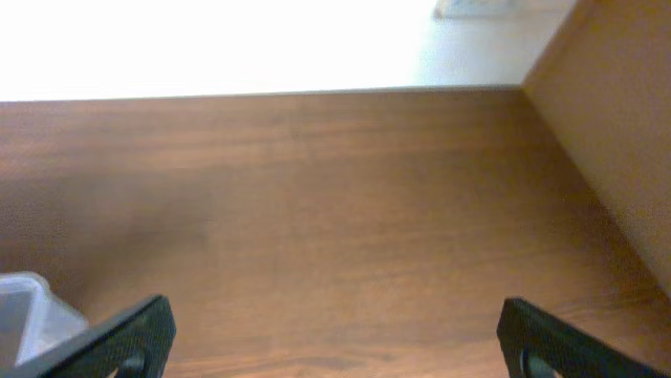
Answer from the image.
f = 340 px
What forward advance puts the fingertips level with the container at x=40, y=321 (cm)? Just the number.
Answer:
11.5
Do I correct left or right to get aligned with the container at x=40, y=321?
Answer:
left
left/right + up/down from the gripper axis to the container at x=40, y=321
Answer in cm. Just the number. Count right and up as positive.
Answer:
-22.0, -12.6
